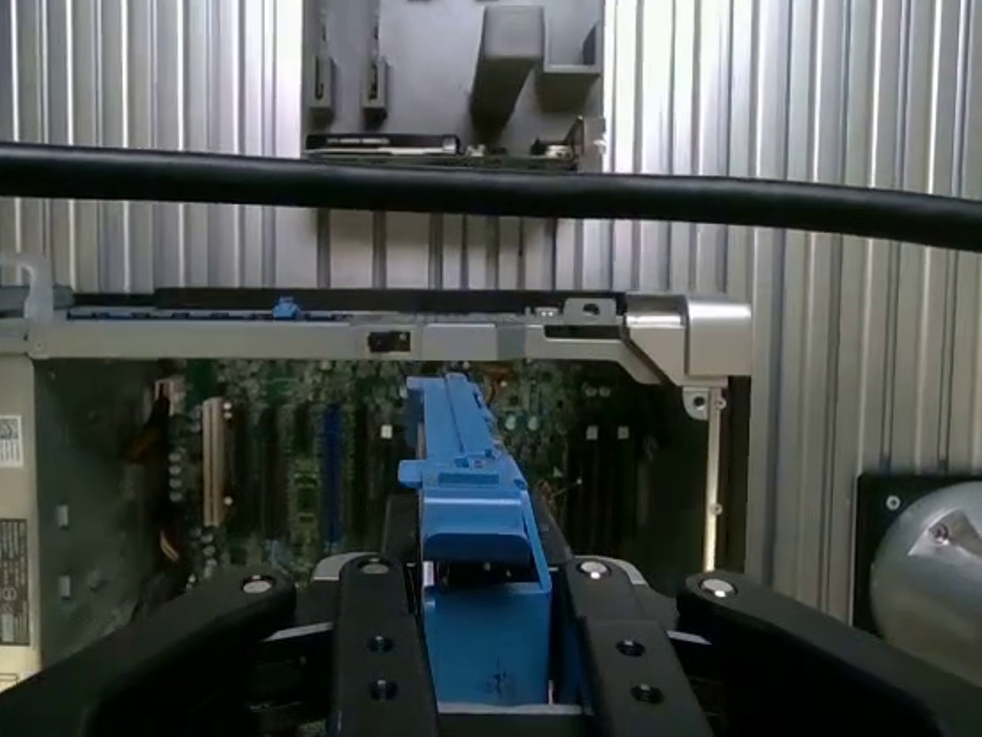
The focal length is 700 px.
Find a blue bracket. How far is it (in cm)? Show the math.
Position in the image: (487, 627)
Edges: (422, 549), (538, 530)
Size in the image = √((538 − 422)² + (549 − 530)²) = 118 px
Real size ≈ 2.0 cm
Distance from the camera = focal length × real size ÷ size in the image = 700 × 2.0 ÷ 118 = 11.9 cm
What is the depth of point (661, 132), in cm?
48.4
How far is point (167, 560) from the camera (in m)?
0.463
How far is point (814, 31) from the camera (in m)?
0.477
